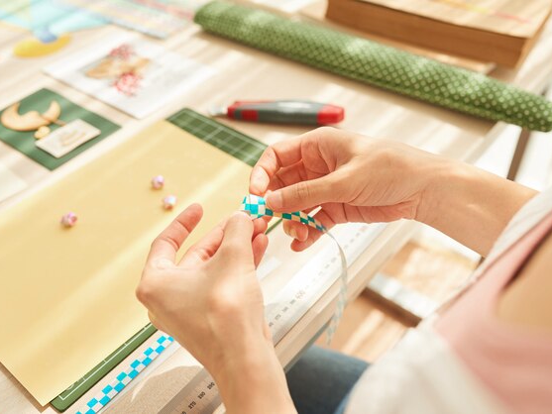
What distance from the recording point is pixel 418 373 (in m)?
0.37

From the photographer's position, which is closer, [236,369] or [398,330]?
[236,369]

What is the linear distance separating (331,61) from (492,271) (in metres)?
0.65

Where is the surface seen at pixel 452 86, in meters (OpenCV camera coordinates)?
(0.29, -0.20, 0.89)

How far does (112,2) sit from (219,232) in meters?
0.86

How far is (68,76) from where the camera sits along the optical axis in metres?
0.99

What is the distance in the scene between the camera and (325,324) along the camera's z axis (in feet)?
2.22

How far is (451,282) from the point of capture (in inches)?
66.5

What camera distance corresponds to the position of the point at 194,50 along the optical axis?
1.07 m

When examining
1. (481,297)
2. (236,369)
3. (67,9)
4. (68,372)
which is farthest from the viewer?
(67,9)

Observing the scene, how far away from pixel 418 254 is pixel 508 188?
117 cm

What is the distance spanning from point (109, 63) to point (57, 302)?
1.85ft

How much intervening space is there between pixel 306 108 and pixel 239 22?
0.30 metres

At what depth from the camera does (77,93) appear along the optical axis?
3.13 ft

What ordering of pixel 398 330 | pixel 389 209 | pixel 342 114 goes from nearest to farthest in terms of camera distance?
pixel 389 209 < pixel 342 114 < pixel 398 330

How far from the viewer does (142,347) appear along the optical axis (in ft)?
1.93

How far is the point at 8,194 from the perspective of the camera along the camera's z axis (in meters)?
0.76

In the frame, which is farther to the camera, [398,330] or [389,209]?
[398,330]

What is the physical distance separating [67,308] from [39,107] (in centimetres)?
45

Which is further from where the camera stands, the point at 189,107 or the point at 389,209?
the point at 189,107

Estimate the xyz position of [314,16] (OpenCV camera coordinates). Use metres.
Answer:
(0.08, -0.40, 1.14)

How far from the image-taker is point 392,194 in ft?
2.24

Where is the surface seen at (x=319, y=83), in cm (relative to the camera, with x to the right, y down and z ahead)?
(8, -22, 98)
